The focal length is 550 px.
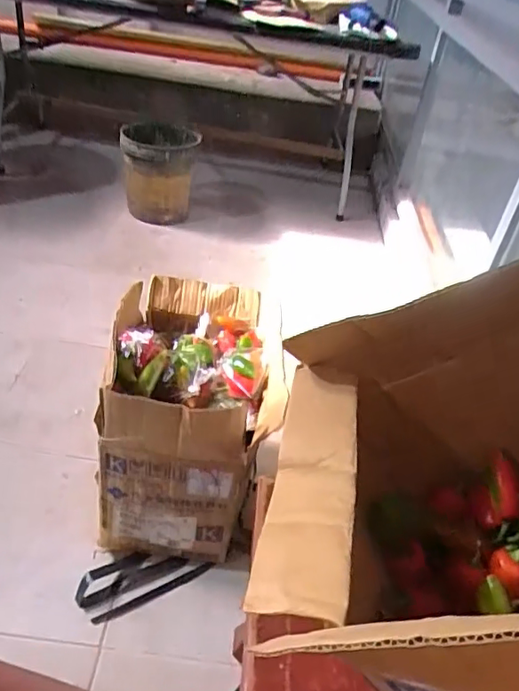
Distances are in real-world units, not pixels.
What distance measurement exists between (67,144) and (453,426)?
259.9 cm

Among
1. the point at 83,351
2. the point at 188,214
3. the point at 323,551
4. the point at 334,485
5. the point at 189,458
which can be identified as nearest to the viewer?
the point at 323,551

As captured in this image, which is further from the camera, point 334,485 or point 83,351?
point 83,351

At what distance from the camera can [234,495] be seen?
999mm

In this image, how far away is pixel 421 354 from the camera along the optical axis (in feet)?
1.72

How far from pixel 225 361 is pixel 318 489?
63.6cm

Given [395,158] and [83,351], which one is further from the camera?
[395,158]

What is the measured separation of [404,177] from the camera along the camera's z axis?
99.98 inches

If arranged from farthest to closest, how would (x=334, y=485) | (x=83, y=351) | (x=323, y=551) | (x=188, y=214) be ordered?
1. (x=188, y=214)
2. (x=83, y=351)
3. (x=334, y=485)
4. (x=323, y=551)

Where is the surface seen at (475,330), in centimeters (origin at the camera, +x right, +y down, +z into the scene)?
(19.3, -1.3, 49.7)

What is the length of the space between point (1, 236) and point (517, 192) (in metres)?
1.68

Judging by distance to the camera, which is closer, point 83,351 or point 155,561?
point 155,561

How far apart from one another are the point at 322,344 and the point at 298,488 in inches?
5.17

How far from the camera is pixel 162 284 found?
121.3cm

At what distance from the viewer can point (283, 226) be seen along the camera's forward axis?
2.21 metres

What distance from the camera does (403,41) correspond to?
2.29 metres

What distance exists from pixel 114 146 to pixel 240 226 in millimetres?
698

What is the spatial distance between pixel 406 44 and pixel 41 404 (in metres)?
2.05

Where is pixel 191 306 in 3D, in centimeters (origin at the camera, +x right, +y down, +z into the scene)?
(-15.4, -8.8, 125.6)

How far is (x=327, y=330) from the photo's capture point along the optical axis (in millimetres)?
491

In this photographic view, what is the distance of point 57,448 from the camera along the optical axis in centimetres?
130.7

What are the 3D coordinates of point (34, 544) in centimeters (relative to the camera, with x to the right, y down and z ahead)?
(-45.0, 39.7, 110.9)

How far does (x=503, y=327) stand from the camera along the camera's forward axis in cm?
49.8
